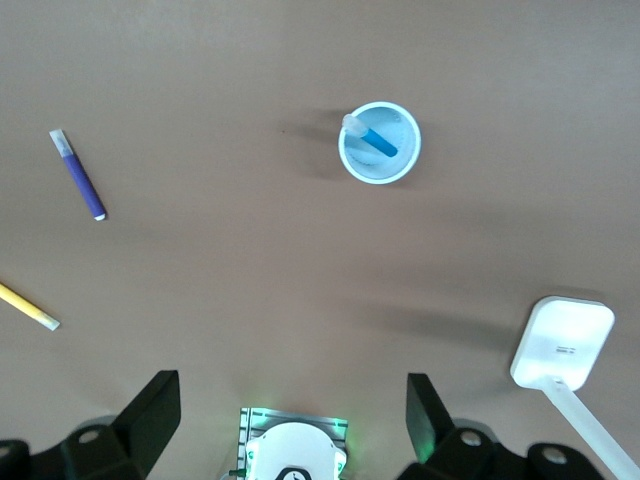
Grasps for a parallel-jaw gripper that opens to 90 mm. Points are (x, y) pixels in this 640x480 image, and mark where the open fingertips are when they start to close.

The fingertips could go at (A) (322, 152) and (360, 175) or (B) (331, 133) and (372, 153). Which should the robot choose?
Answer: B

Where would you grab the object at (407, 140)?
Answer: [[364, 148], [378, 93]]

